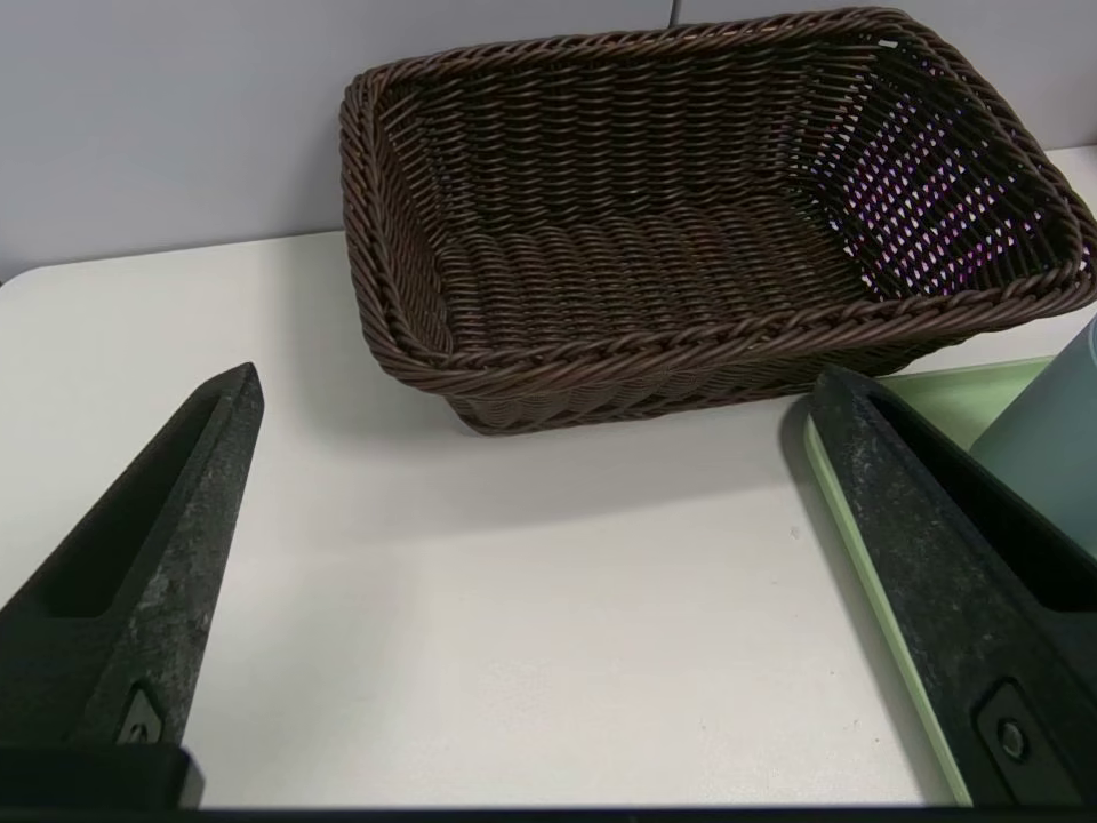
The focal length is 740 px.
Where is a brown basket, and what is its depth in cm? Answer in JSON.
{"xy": [719, 217], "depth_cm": 42.7}
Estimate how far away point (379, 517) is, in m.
0.34
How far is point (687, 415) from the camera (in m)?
0.36
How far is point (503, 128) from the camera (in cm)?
38.7
